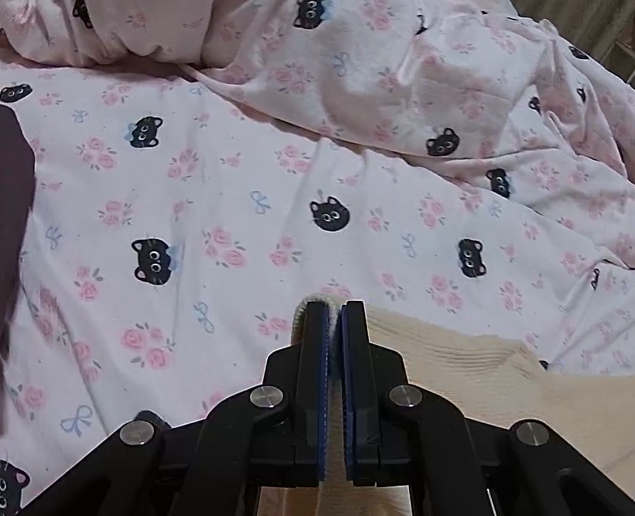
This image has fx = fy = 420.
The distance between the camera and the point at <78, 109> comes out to 284 millimetres.
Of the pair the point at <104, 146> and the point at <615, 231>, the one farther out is the point at <615, 231>.
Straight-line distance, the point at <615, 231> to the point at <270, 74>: 400 millimetres.
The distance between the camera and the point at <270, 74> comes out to 300 millimetres.
